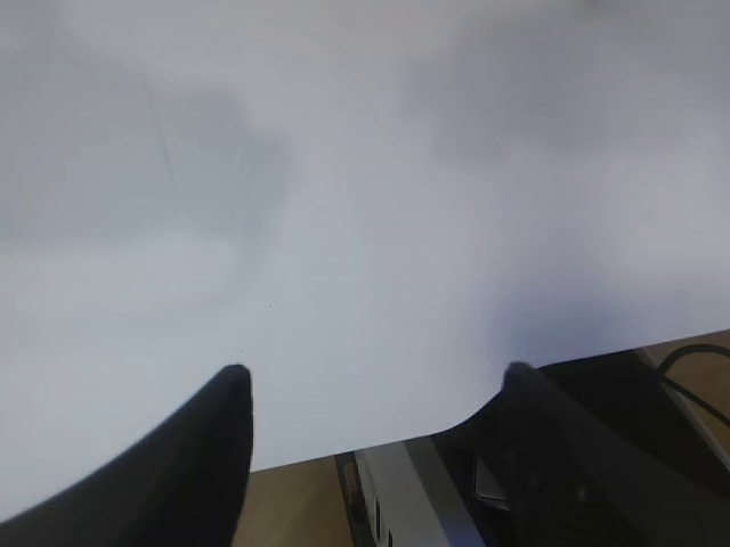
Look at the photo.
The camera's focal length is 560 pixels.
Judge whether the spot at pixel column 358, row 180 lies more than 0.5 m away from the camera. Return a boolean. false
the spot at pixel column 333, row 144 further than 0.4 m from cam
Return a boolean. false
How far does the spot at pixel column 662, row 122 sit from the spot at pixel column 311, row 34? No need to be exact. 0.17 m
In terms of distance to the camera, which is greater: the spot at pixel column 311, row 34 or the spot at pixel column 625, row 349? the spot at pixel column 625, row 349
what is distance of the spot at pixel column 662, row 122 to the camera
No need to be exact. 0.28 m
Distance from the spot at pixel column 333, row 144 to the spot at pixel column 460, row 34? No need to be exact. 0.08 m
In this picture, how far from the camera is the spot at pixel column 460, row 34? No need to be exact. 0.26 m
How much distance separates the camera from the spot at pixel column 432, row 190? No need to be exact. 0.27 m
